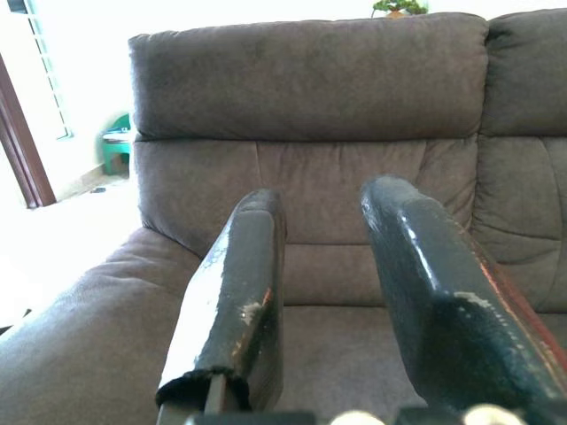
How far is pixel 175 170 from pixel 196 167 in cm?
4.1

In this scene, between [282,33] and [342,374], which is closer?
[342,374]

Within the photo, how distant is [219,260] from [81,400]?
1.463ft

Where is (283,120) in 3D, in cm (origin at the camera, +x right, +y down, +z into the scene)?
(-0.2, -15.4, 64.9)

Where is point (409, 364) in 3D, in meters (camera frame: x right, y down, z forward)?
(0.026, 0.033, 0.073)

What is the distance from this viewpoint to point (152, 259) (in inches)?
25.48

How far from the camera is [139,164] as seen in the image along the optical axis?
720 millimetres

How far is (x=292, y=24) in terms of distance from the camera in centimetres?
63.0

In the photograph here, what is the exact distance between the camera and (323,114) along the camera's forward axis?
637 mm

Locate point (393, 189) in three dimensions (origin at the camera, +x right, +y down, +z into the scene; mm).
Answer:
(24, -4, 79)

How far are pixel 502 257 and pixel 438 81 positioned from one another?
0.340 metres

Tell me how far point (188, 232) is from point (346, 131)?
35.3 centimetres

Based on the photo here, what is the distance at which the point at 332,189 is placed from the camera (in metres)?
0.659

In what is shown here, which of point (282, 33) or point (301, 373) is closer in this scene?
point (301, 373)

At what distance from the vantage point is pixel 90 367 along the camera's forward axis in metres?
0.430

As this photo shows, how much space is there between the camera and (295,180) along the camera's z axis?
664mm

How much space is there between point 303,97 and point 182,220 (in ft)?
1.051

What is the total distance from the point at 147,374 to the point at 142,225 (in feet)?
1.195

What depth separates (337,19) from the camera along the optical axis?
0.634 meters

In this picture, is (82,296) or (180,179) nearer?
(82,296)

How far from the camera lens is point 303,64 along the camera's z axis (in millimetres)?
615
